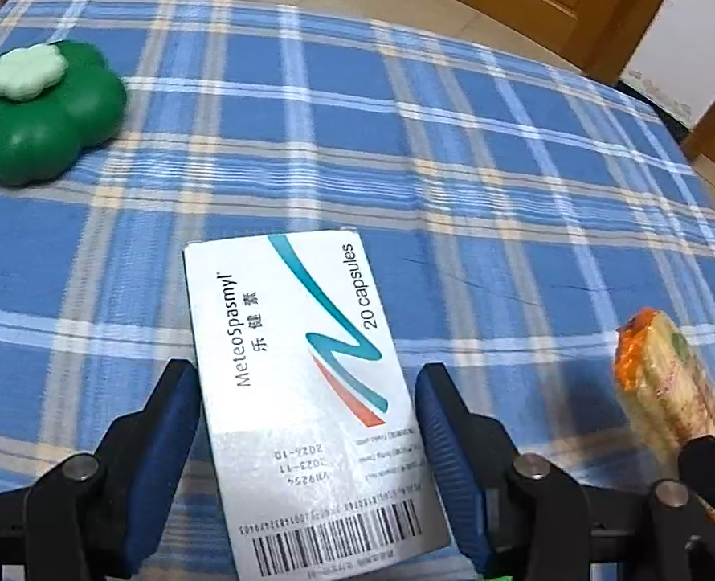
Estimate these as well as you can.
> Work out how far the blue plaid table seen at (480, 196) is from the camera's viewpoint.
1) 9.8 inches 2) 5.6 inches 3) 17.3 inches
1) 9.8 inches
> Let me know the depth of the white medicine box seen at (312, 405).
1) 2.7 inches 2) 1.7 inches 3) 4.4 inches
3) 4.4 inches
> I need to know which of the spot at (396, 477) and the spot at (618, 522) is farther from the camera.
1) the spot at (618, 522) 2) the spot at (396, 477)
2) the spot at (396, 477)
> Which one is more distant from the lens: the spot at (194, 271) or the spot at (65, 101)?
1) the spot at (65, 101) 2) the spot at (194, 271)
1) the spot at (65, 101)
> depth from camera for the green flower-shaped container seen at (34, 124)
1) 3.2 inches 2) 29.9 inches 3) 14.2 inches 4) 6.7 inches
4) 6.7 inches
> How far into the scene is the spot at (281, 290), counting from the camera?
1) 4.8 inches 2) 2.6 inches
1) 4.8 inches
